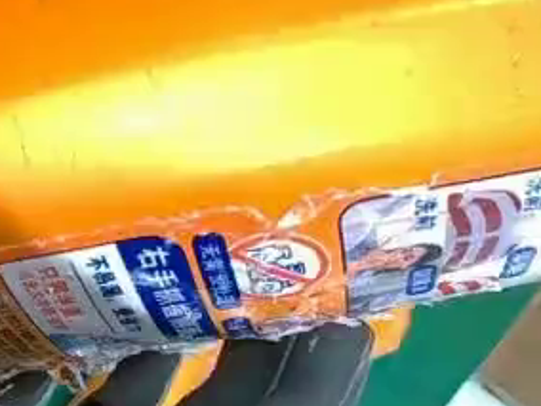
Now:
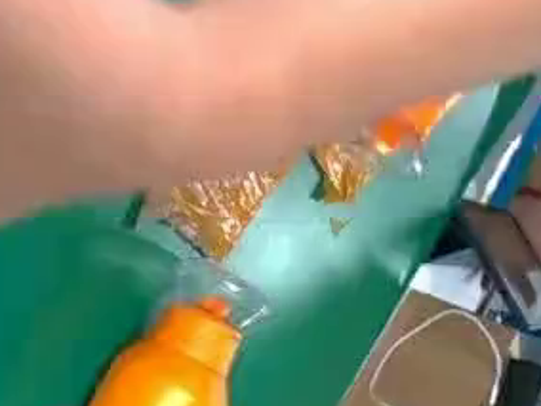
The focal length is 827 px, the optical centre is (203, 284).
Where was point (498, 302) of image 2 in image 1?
out of view
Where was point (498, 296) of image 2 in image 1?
out of view
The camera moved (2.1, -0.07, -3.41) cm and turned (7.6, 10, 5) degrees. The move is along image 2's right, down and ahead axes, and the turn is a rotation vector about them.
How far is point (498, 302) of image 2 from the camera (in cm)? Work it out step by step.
Match in image 1: out of view, so can't triangulate
Depth ≈ 92.4 cm
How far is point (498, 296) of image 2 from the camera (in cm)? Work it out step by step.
Match in image 1: out of view, so can't triangulate
Depth ≈ 92.0 cm
